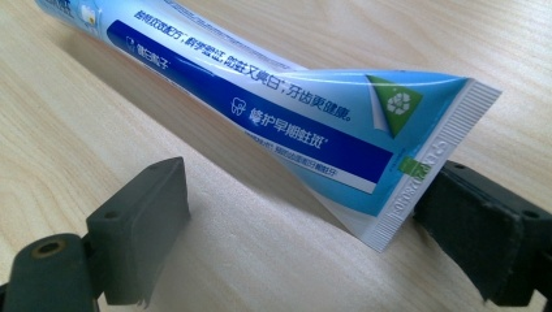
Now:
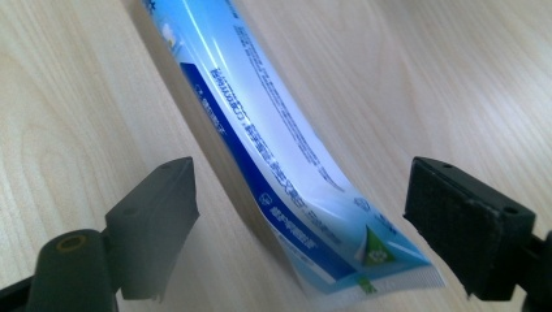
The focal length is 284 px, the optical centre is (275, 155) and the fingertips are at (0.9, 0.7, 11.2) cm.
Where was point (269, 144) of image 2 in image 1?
[215, 46]
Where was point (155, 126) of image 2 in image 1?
[113, 130]
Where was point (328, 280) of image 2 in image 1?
[366, 187]
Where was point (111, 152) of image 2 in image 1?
[69, 170]
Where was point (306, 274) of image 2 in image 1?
[335, 193]
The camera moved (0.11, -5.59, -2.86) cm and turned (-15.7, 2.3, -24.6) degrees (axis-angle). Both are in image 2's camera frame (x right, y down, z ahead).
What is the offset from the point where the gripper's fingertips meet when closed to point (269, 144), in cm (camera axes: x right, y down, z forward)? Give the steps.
Same point in image 1: (215, 46)
Lens distortion: small
With the camera's turn undone = (215, 46) rotated by (15.7, -2.3, 24.6) degrees = (271, -77)
Disparity in y = -77 − 144 = -221 px
Pixels from centre = -77 − 155 = -232 px
Depth = (focal length × move down − pixels from centre × move ahead) / disparity = (284 × (-5.59) − (-232) × (-2.86)) / (-221) = (-1587.56 − 663.52) / (-221) = -2251.08 / (-221) = 10.2 cm
Right of the camera = (x − centre x) × depth / focal length = (269 − 275) × 10.2 / 284 = -0.2 cm
Down from the camera = (y − centre y) × depth / focal length = (144 − 155) × 10.2 / 284 = -0.4 cm
Offset = (right, down, depth) − fingertips = (-0.2, -0.4, 10.2) − (0.9, 0.7, 11.2) = (-1.1, -1.1, -1.0) cm
If I closed now, would that point be between the fingertips? maybe
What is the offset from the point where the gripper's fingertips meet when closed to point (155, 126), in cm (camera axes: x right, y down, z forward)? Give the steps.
Same point in image 1: (113, 130)
Lens distortion: small
With the camera's turn undone = (113, 130) rotated by (15.7, -2.3, 24.6) degrees = (127, -31)
Disparity in y = -31 − 126 = -157 px
Pixels from centre = -31 − 155 = -186 px
Depth = (focal length × move down − pixels from centre × move ahead) / disparity = (284 × (-5.59) − (-186) × (-2.86)) / (-157) = (-1587.56 − 531.96) / (-157) = -2119.52 / (-157) = 13.5 cm
Right of the camera = (x − centre x) × depth / focal length = (155 − 275) × 13.5 / 284 = -5.7 cm
Down from the camera = (y − centre y) × depth / focal length = (126 − 155) × 13.5 / 284 = -1.4 cm
Offset = (right, down, depth) − fingertips = (-5.7, -1.4, 13.5) − (0.9, 0.7, 11.2) = (-6.6, -2.1, 2.3) cm
If I closed now, would that point be between the fingertips? no
